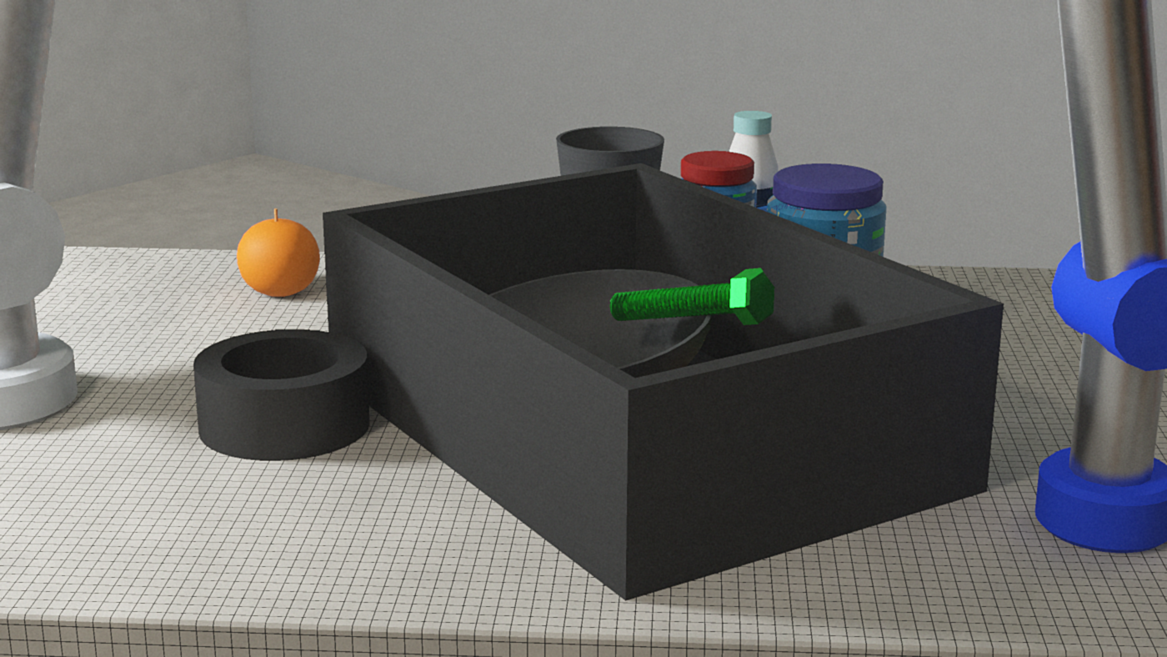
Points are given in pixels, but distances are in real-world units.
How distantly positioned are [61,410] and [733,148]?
1.834ft

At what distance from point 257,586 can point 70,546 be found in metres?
0.122

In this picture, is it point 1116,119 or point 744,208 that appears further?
point 744,208

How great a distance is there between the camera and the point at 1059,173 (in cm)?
355.0

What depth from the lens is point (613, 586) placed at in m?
0.932

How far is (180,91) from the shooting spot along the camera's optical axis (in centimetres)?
492.1

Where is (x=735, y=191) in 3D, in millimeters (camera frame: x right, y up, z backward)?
(113, 102, -1302)

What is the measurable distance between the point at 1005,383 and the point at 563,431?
1.343 ft

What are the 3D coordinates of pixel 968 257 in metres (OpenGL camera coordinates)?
(0.824, 0.153, -3.736)

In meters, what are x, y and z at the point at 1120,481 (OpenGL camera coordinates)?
(0.300, -0.086, -0.975)

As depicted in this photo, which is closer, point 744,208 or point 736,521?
point 736,521

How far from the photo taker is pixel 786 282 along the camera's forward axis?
3.826 feet

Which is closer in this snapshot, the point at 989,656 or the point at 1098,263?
the point at 989,656

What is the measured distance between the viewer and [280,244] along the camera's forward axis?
4.456 ft

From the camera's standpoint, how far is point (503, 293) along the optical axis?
1.226m

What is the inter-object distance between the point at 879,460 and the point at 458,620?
0.262 m

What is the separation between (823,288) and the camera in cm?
113.4

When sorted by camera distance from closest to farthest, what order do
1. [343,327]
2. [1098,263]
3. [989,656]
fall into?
[989,656], [1098,263], [343,327]

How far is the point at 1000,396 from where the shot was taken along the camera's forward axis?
1196mm

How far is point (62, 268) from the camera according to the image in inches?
57.45

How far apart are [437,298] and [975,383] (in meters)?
0.323

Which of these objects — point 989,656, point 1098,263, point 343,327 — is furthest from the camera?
point 343,327

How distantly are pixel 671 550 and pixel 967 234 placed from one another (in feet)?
9.565
